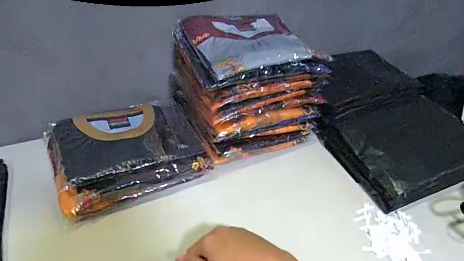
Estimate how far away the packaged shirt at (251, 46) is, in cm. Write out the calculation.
Edges: (196, 75), (330, 56)
Physical size: about 26.5 cm
Size in pixels = sqrt((330 - 196)^2 + (75 - 56)^2) = 135 px
Focal length: about 310 px
Depth = focal length * physical size / size in pixels = 310 * 26.5 / 135 = 60.9 cm
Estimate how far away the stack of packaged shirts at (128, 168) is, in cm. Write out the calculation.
Edges: (53, 176), (199, 139)
Physical size: about 28.8 cm
Size in pixels = sqrt((199 - 53)^2 + (176 - 139)^2) = 151 px
Depth = focal length * physical size / size in pixels = 310 * 28.8 / 151 = 59.1 cm
